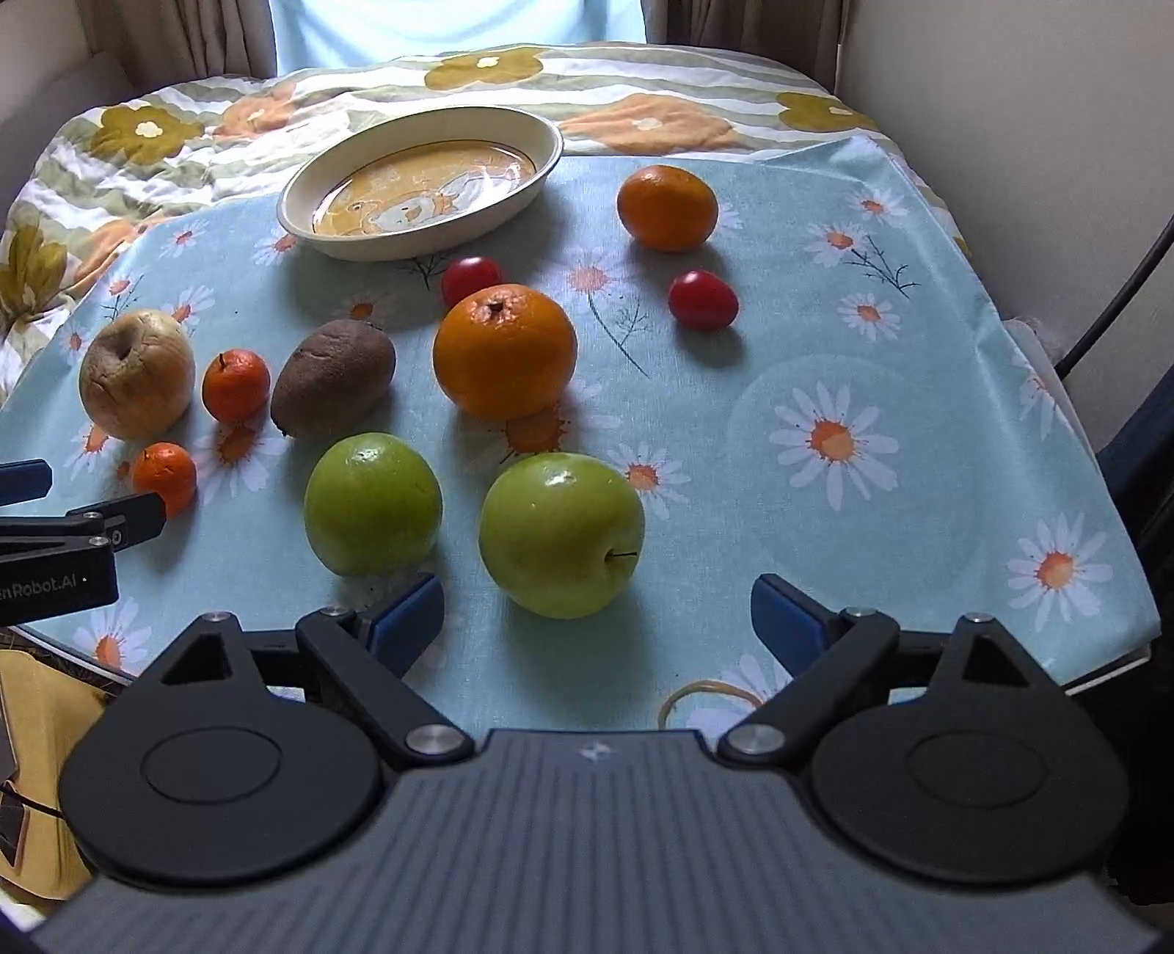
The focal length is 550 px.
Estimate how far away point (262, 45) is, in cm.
107.9
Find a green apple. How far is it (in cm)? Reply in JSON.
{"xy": [560, 531], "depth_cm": 16.0}
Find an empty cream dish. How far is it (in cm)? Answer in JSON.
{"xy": [507, 197], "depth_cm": 28.0}
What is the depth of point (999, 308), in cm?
73.3
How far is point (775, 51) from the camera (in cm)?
113.9
